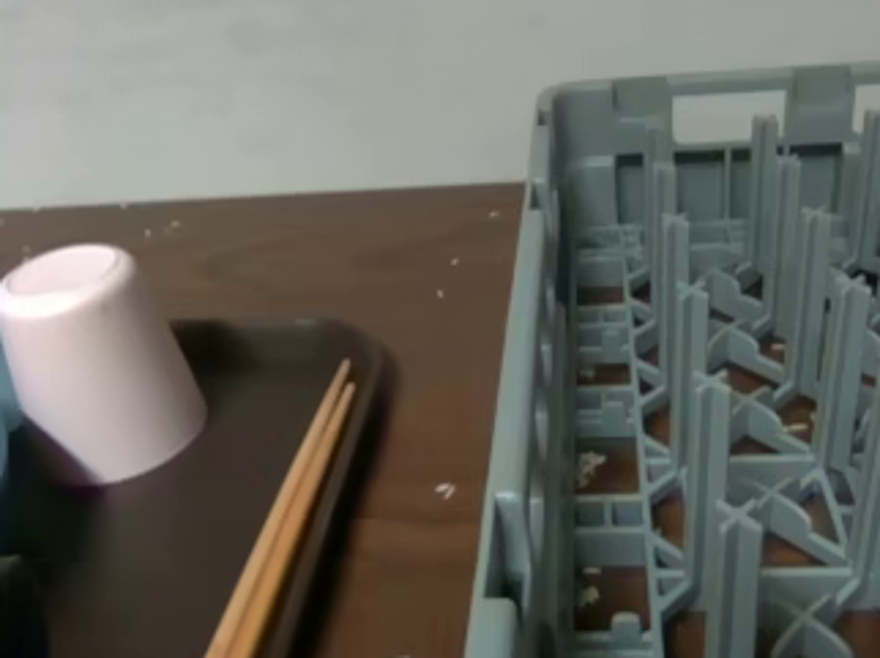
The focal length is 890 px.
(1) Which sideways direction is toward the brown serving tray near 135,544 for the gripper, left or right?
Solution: left
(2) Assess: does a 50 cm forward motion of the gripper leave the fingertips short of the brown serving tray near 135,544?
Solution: No.
